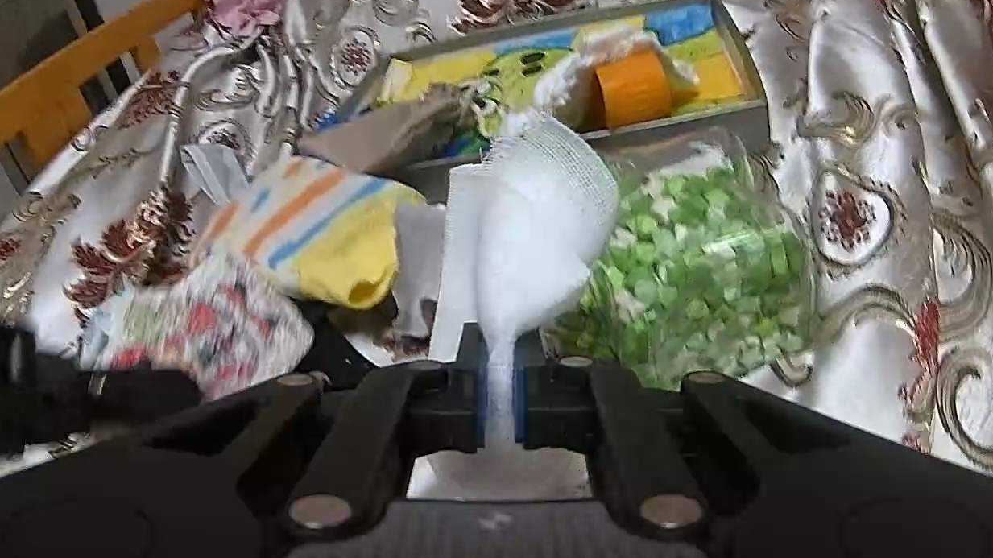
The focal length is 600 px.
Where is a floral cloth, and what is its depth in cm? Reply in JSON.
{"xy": [953, 155], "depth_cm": 26.8}
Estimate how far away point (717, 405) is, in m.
0.077
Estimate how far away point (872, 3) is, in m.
0.381
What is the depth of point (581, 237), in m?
0.144
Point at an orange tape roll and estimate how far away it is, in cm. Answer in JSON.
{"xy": [635, 82], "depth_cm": 33.9}
